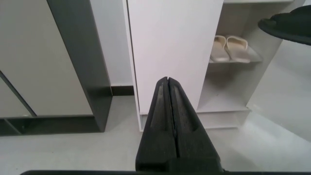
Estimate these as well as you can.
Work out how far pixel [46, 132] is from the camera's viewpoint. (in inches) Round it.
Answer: The camera is 28 in from pixel [46, 132].
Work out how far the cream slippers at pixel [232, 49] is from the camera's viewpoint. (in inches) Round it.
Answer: The camera is 23 in from the cream slippers at pixel [232, 49].
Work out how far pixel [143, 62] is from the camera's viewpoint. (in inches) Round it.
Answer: The camera is 19 in from pixel [143, 62].
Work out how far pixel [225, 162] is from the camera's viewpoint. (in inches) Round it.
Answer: The camera is 25 in from pixel [225, 162].
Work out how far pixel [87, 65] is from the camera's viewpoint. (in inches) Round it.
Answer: The camera is 23 in from pixel [87, 65].
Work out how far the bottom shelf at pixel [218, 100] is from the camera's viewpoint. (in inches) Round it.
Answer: The camera is 27 in from the bottom shelf at pixel [218, 100].
